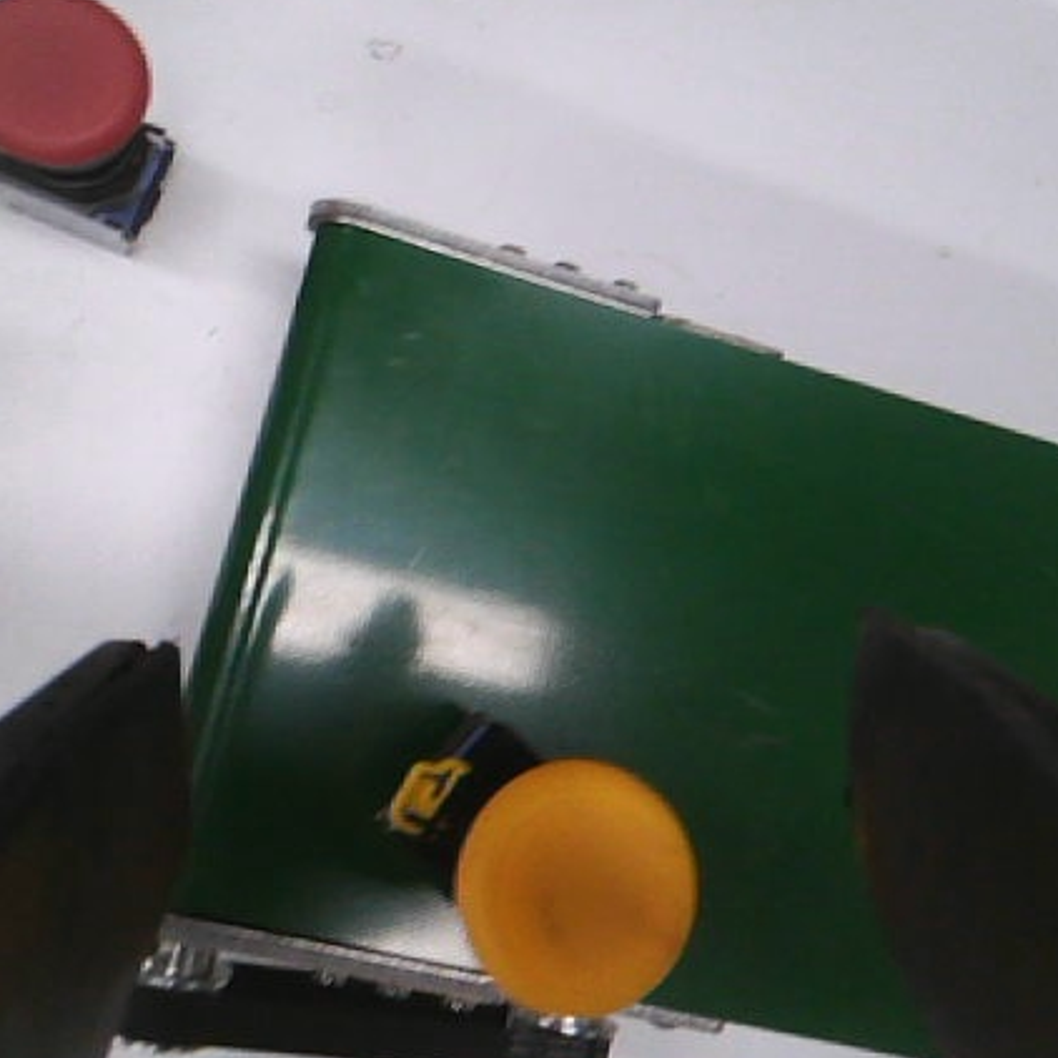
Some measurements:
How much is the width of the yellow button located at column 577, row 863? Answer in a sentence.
Edge to edge, the yellow button located at column 577, row 863 spans 4.1 cm.
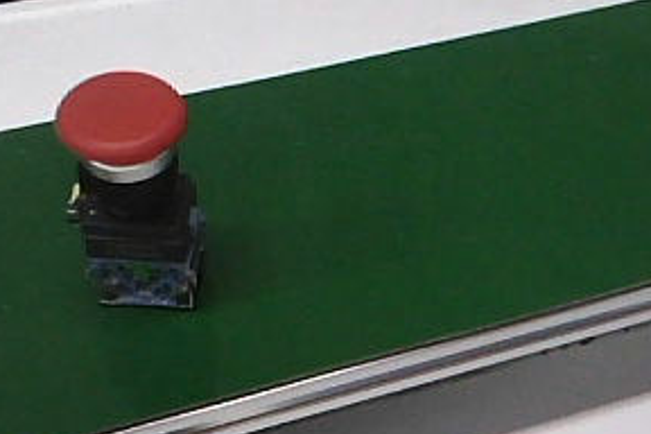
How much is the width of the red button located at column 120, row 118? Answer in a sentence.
Edge to edge, the red button located at column 120, row 118 spans 3.6 cm.
